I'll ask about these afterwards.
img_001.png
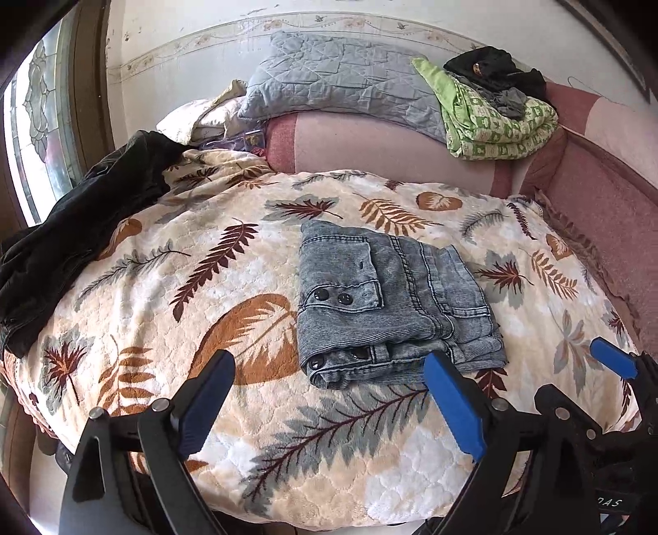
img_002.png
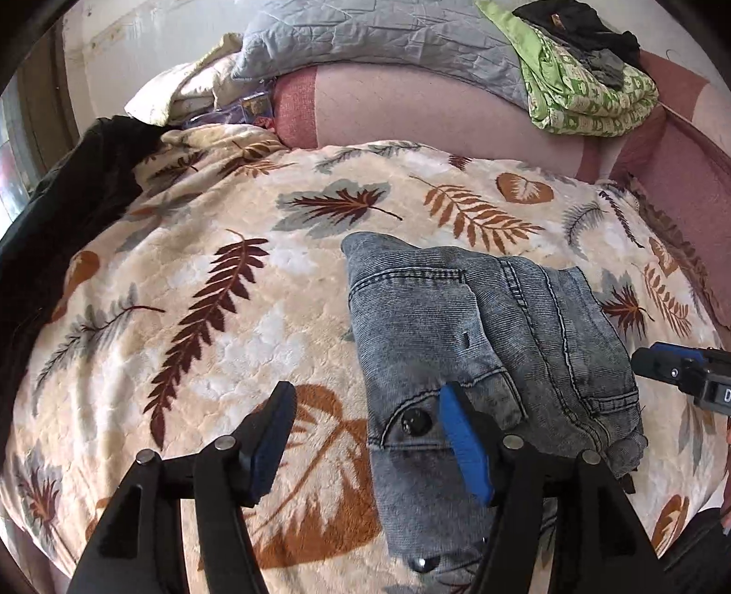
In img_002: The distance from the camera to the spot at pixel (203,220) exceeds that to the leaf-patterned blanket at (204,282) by 6 cm.
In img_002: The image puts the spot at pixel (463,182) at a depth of 38 cm.
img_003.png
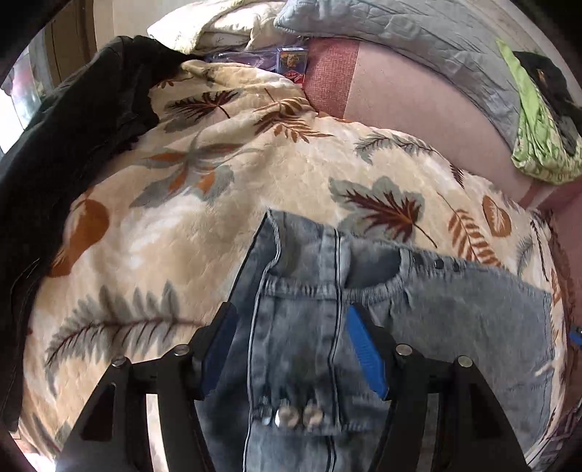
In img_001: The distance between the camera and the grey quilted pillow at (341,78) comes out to 51 cm.
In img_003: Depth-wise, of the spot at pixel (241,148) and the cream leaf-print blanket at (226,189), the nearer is the cream leaf-print blanket at (226,189).
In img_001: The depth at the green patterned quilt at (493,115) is 44 cm.
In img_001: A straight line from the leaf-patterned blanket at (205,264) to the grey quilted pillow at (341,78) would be 58 cm long.
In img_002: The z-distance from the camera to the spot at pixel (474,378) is 14 cm.
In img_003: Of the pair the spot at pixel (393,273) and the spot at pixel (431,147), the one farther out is the spot at pixel (431,147).
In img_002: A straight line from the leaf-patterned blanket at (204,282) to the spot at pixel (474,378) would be 24 cm long.
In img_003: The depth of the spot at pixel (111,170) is 20 cm.
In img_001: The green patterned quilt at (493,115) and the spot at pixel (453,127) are 12 cm apart.
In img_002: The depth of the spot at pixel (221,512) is 4 cm.
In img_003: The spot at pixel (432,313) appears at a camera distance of 17 cm.
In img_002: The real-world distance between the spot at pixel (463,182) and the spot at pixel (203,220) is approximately 36 cm.
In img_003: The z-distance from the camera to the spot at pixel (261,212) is 22 cm.
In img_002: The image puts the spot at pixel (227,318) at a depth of 22 cm.
